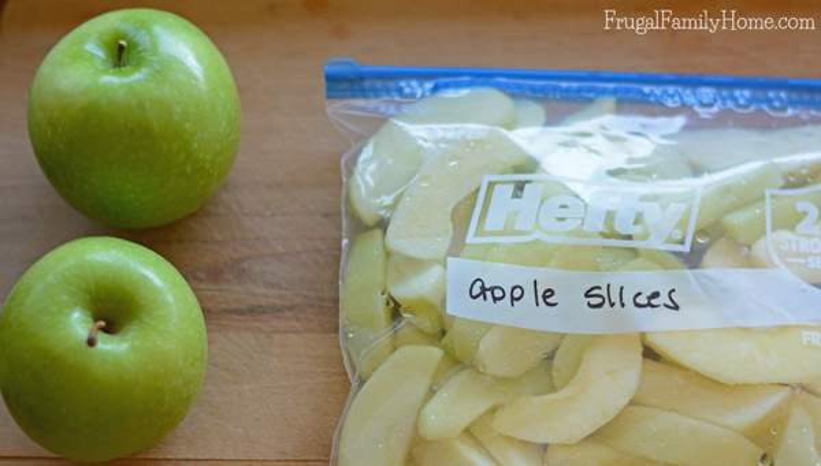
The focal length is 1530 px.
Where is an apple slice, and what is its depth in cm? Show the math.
Position in the image: (411, 148)
Edge pixels: (349, 197), (494, 89)
Apparent span = √((494 − 349)² + (197 − 89)²) = 181 px
Physical span ≈ 6.7 cm
Distance = focal length × physical span / apparent span = 1530 × 6.7 / 181 = 56.6 cm
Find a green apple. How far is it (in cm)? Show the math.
Position in the image: (136, 119)
Edge pixels: (122, 10), (147, 226)
Apparent span = √((147 − 122)² + (226 − 10)²) = 217 px
Physical span ≈ 7.6 cm
Distance = focal length × physical span / apparent span = 1530 × 7.6 / 217 = 53.6 cm
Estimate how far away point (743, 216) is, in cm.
53.6
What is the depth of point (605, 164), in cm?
55.4
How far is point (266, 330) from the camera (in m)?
0.553
